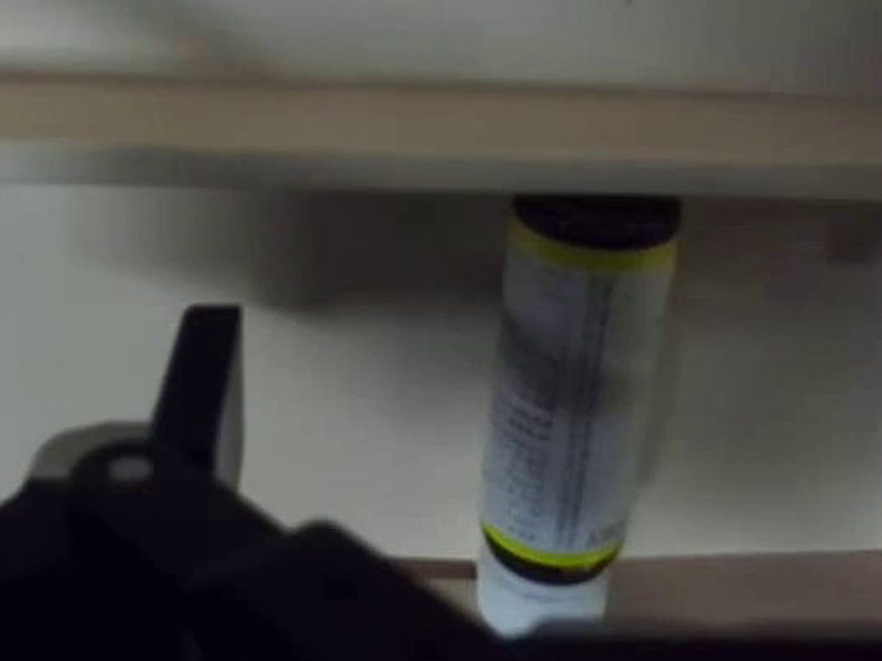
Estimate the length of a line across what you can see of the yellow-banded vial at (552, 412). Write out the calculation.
Real span ≈ 2.4 cm
Opposite edges: (491, 405), (656, 424)
Span in the image = √((656 - 491)² + (424 - 405)²) = 166 px
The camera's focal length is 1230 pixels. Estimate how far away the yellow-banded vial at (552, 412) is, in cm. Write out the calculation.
Distance from the camera = focal length · real span / span in the image = 1230 · 2.4 / 166 = 17.8 cm
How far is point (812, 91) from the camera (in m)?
0.183
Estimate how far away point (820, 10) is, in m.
0.177
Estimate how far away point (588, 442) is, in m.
0.179
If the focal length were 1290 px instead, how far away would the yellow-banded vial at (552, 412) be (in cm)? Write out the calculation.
Distance from the camera = focal length · real span / span in the image = 1290 · 2.4 / 166 = 18.7 cm
